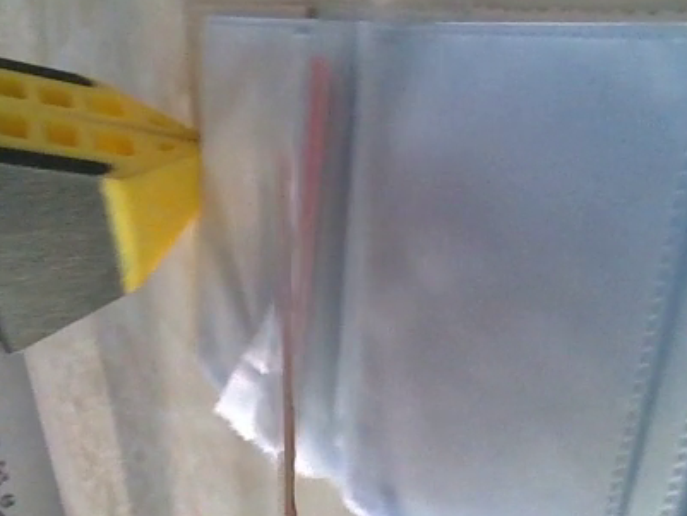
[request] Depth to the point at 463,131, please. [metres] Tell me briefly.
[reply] Looking through the camera, the point at 463,131 is about 0.111 metres away.
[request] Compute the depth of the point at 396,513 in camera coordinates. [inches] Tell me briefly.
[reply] The distance from the camera to the point at 396,513 is 5.3 inches.
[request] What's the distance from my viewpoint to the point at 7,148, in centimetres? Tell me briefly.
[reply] The estimated depth of the point at 7,148 from the camera is 13.8 centimetres.
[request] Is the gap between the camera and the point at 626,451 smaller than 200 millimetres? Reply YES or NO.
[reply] YES
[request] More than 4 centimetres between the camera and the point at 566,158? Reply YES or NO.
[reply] YES
